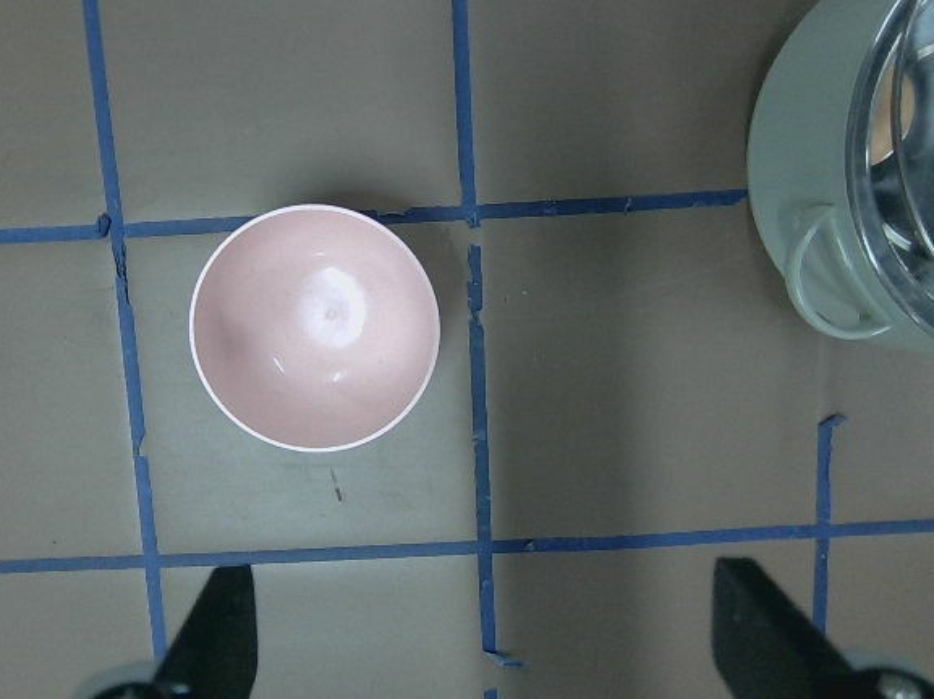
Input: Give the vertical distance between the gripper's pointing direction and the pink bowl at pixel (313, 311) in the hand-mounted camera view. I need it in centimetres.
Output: Up by 2.2 cm.
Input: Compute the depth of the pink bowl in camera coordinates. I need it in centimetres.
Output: 50.3 cm.
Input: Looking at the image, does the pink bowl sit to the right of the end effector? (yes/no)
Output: No.
